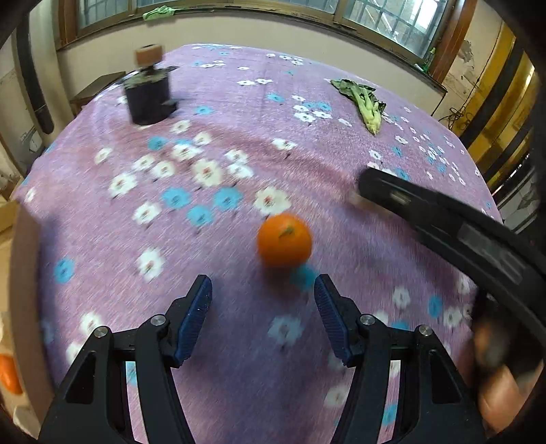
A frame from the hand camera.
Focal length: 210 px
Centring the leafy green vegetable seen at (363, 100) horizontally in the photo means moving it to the left.
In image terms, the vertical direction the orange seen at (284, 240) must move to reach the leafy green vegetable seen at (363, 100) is up.
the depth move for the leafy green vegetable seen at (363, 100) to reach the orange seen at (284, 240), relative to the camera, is closer
